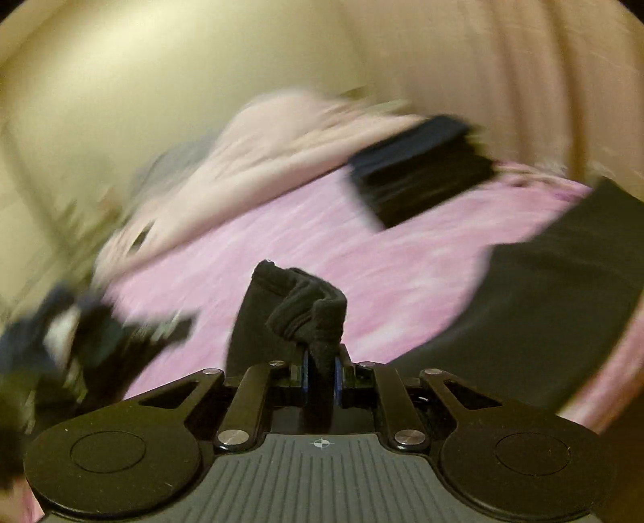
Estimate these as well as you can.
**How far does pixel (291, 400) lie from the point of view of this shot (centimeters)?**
~9.4 cm

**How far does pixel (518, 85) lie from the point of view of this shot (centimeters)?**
~84.6 cm

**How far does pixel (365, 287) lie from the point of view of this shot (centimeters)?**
~50.1 cm

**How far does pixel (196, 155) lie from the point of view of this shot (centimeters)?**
~166.2 cm

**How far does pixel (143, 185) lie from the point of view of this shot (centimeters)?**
~173.4 cm

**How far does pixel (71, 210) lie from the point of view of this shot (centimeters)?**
~181.3 cm

